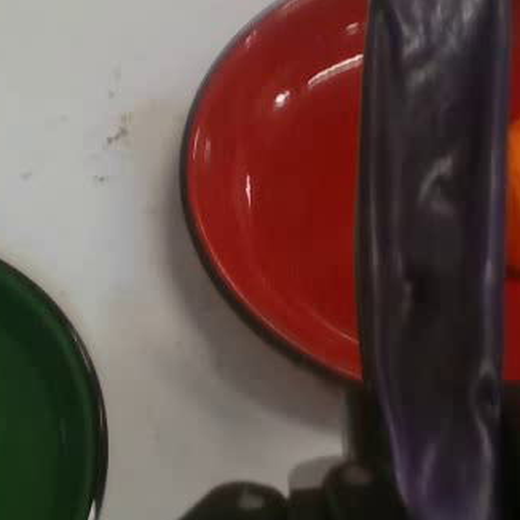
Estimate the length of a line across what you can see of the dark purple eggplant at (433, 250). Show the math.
Real span ≈ 2.8 cm
Endpoints: (355, 252), (504, 250)
Span in the image = √((504 - 355)² + (252 - 250)²) = 149 px
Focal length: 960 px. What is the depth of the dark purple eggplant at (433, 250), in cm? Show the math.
Distance = focal length × real span / span in the image = 960 × 2.8 / 149 = 18.0 cm
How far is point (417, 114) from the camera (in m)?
0.184
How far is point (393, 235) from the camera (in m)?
0.183
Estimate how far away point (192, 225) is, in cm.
40.4
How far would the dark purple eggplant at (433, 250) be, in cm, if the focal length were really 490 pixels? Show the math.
Distance = focal length × real span / span in the image = 490 × 2.8 / 149 = 9.2 cm
